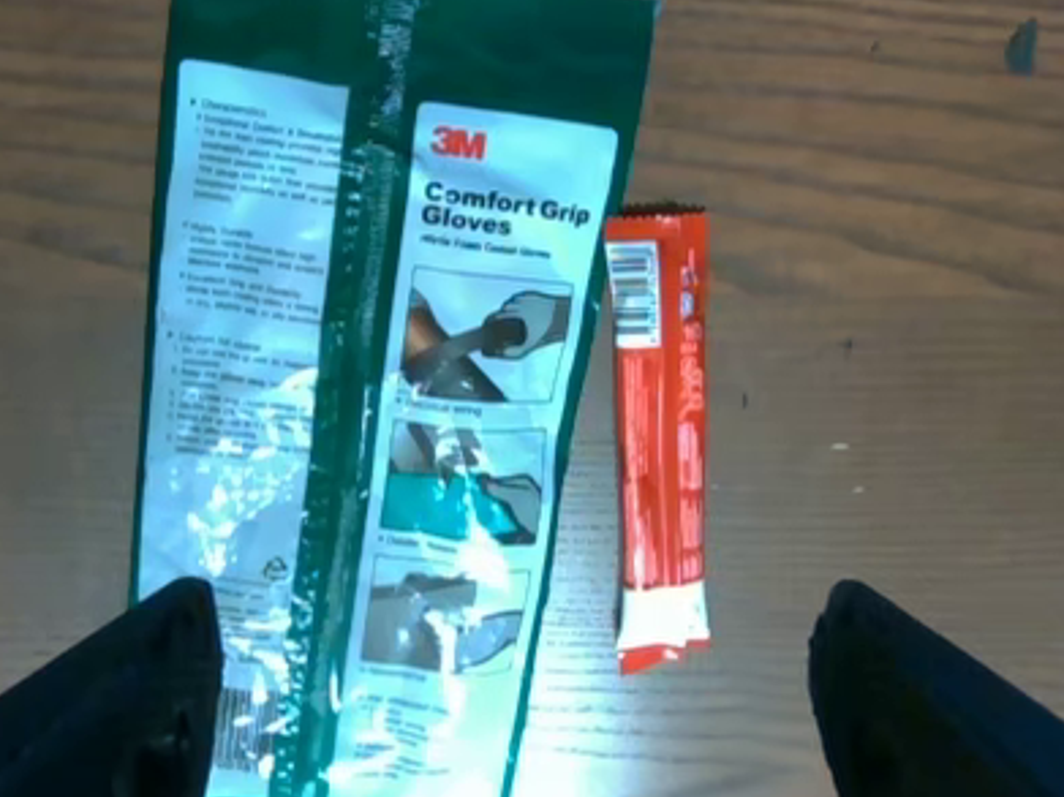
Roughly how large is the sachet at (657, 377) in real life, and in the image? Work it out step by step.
Real span ~ 15.8 cm
Opposite edges: (657, 205), (657, 665)
Span in the image = 665 - 205 = 460 px
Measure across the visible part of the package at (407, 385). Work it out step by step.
Real span ~ 13.4 cm
Opposite edges: (149, 344), (576, 412)
Span in the image = sqrt((576 - 149)**2 + (412 - 344)**2) = 432 px
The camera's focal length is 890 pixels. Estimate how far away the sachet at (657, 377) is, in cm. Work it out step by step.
Depth = focal length * real span / span in the image = 890 * 15.8 / 460 = 30.6 cm
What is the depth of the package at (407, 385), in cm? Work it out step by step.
Depth = focal length * real span / span in the image = 890 * 13.4 / 432 = 27.6 cm
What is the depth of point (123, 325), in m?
0.27
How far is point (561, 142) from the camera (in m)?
0.26
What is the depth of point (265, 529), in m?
0.28
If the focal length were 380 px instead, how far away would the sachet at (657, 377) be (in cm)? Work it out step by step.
Depth = focal length * real span / span in the image = 380 * 15.8 / 460 = 13.1 cm
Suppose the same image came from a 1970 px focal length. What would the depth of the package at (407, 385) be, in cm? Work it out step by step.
Depth = focal length * real span / span in the image = 1970 * 13.4 / 432 = 61.1 cm
